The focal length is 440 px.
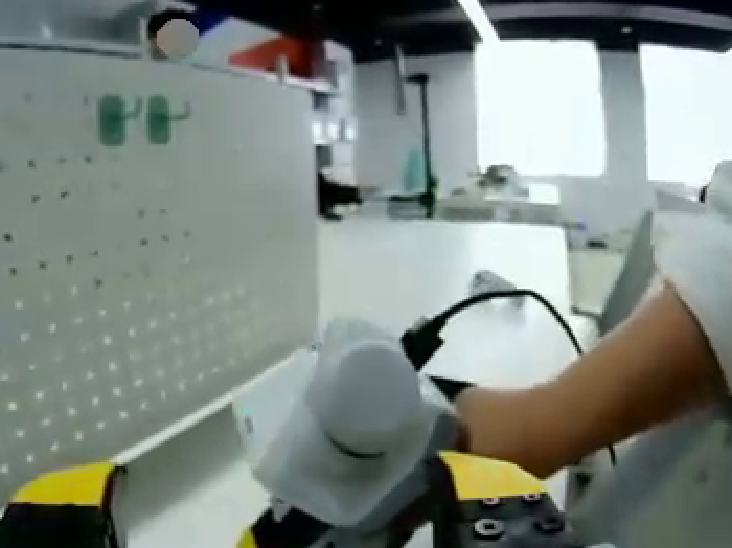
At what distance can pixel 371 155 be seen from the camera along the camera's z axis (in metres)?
5.08

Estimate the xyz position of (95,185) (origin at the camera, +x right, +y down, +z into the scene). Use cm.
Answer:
(-21.5, -7.2, 30.4)

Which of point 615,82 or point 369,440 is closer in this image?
point 369,440

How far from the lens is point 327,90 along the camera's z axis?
413.1 cm

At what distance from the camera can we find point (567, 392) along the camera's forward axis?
19.1cm

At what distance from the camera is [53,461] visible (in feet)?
0.92

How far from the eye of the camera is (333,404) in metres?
0.13

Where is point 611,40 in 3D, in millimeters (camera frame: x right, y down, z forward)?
(3240, -2756, 4377)

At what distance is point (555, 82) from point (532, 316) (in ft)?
16.52

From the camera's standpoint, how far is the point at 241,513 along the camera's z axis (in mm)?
313

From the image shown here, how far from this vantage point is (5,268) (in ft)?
0.79

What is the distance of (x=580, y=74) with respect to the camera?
459.8 cm

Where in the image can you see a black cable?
(496,295)

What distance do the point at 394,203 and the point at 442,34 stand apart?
381.9cm

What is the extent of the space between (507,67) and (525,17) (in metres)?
0.76

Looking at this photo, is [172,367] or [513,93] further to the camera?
[513,93]

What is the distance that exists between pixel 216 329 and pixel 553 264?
3.244 ft

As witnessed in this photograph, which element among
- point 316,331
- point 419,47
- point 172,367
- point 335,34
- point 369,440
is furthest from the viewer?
point 419,47
